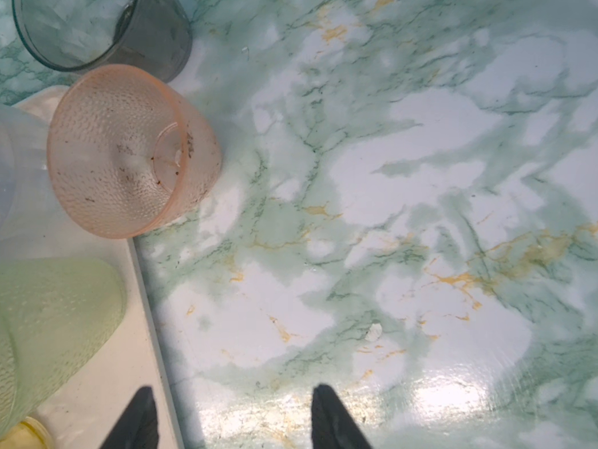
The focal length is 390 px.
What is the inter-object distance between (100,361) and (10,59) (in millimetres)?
222

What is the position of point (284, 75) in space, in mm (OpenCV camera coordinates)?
(-9, -83, 223)

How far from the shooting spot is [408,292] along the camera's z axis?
0.743 feet

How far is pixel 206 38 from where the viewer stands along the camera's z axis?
22.7 centimetres

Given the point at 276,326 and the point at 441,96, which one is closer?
the point at 441,96

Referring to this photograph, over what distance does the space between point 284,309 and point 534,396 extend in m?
0.127

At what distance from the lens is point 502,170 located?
21.4cm

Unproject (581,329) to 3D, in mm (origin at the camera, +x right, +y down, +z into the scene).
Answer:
(131, 45, 217)

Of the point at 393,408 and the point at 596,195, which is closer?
the point at 596,195

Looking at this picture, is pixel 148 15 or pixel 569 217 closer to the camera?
pixel 148 15

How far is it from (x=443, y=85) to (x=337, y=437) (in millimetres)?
182

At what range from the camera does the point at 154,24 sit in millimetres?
172

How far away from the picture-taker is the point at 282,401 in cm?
24.3

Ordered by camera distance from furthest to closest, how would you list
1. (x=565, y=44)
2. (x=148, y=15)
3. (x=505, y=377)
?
(x=505, y=377) > (x=565, y=44) > (x=148, y=15)

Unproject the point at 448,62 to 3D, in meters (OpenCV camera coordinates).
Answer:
(0.076, -0.080, 0.212)

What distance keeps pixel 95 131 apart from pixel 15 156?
4.0 centimetres

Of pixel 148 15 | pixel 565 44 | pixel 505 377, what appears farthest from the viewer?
pixel 505 377

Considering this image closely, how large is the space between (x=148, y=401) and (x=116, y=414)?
0.218 meters

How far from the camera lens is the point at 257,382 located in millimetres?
244

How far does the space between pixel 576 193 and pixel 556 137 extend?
0.027 meters

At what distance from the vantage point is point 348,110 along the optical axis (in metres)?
0.220

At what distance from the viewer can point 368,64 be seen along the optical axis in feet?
0.710

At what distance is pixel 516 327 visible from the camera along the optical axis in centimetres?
22.1
